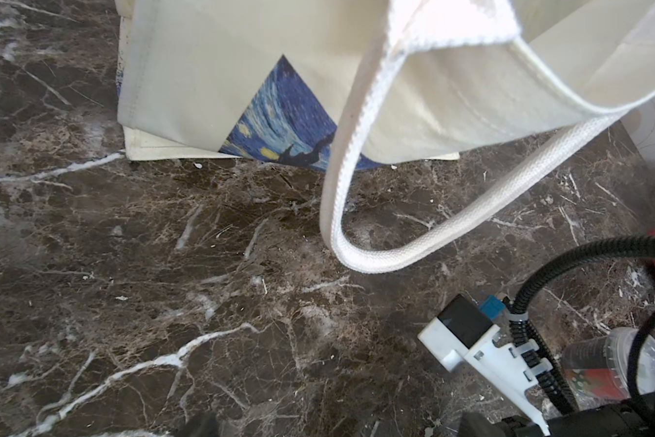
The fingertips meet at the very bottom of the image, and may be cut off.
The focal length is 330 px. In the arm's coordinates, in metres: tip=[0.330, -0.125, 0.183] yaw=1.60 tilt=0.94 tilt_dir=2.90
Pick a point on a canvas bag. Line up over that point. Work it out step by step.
Canvas bag: at (275, 41)
Going straight down, the gripper lands at: (260, 412)
Offset right in the picture ≈ -0.028 m, after correcting for the viewing angle (in raw pixels, the point is right of the landing spot)
Offset up in the picture ≈ 0.140 m
Picture right, in the arm's axes = (cos(yaw), sin(yaw)) = (cos(1.60), sin(1.60)) = (-0.029, 1.000)
Picture up, in the arm's axes = (-sin(yaw), cos(yaw)) = (-1.000, -0.029)
Move = offset right · picture right + offset up · picture up = -0.028 · (-0.029, 1.000) + 0.140 · (-1.000, -0.029) = (-0.139, -0.032) m
New position = tip + move = (0.330, -0.125) + (-0.139, -0.032) = (0.191, -0.157) m
Distance to move = √((-0.139)² + (-0.032)²) = 0.143 m
Lined up before moving (within 0.02 m)? 0.143 ≥ 0.02, so no
